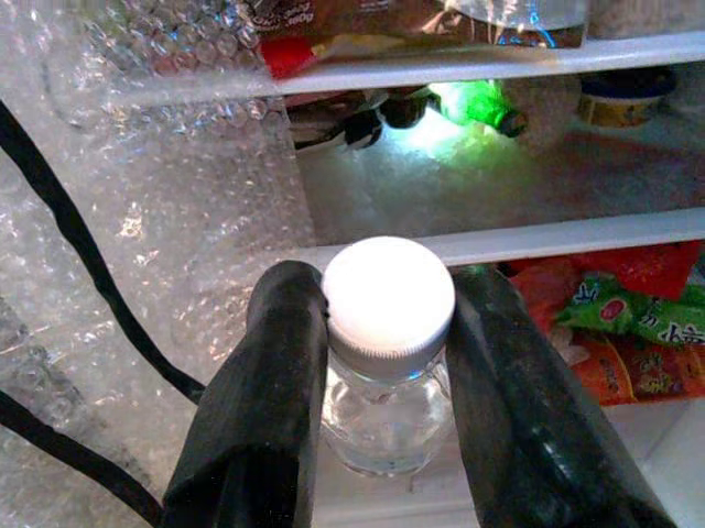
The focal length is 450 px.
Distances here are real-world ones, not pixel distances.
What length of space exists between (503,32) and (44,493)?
1.072 feet

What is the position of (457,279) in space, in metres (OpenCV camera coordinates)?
(0.022, 0.004, 0.094)

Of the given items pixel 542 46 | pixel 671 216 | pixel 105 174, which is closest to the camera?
pixel 105 174

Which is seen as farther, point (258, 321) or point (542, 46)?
point (542, 46)

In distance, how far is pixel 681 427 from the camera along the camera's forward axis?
0.590 m

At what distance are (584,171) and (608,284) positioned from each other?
0.124 meters

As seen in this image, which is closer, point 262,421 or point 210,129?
point 262,421

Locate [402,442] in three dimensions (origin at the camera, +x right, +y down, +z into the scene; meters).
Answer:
(0.013, 0.048, 0.117)

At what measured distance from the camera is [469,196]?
1.492ft

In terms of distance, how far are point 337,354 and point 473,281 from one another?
1.23 inches

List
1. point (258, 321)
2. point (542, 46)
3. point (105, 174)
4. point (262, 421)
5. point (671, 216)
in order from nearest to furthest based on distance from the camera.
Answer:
point (262, 421) < point (258, 321) < point (105, 174) < point (542, 46) < point (671, 216)

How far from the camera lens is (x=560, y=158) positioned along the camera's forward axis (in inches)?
19.60

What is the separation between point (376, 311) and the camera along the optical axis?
0.086 m

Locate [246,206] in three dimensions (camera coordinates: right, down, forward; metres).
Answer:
(-0.063, -0.032, 0.257)

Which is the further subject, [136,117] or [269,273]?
[136,117]

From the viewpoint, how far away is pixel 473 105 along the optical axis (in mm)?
549

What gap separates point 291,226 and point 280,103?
74 mm

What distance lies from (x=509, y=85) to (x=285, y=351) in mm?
534

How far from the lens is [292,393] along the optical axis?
0.062 m

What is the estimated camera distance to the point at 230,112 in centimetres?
23.5

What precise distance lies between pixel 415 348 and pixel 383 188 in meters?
0.404

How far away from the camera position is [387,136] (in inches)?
22.41

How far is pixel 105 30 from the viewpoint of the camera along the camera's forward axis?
19.5 centimetres
